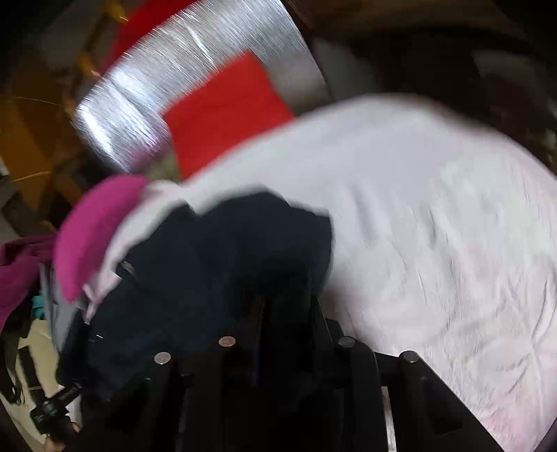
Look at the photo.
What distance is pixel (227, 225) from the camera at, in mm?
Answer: about 203 mm
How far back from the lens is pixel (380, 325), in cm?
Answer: about 12.0 cm
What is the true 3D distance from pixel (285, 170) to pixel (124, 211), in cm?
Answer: about 41.7 cm
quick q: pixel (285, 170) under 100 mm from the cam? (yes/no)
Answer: no
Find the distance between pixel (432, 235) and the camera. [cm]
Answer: about 13.8 cm
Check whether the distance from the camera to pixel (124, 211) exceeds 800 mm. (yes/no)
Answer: no
